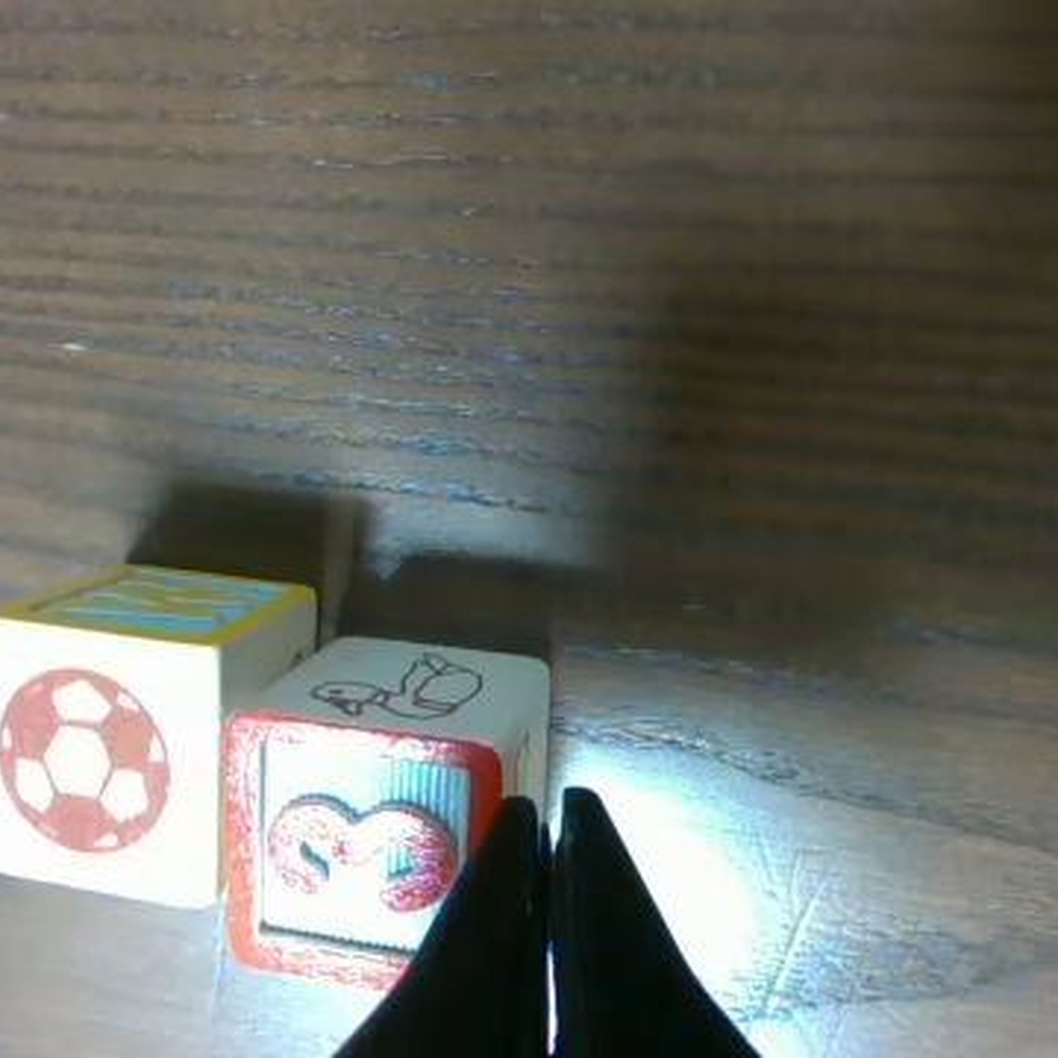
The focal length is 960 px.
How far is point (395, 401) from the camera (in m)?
0.123
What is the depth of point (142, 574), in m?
0.127
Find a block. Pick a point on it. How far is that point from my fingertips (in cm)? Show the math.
Where the fingertips would meet: at (530, 875), depth ≈ 9.5 cm
Block: at (119, 659), depth ≈ 10.2 cm
Ahead = object depth - fingertip depth = 10.2 - 9.5 = 0.7 cm
Right of the fingertips ≈ -4.4 cm
Down from the fingertips ≈ -2.0 cm
Total distance = √(ahead² + right² + down²) = √(0.7² + (-4.4)² + (-2.0)²) = 4.9 cm
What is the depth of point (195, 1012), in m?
0.141
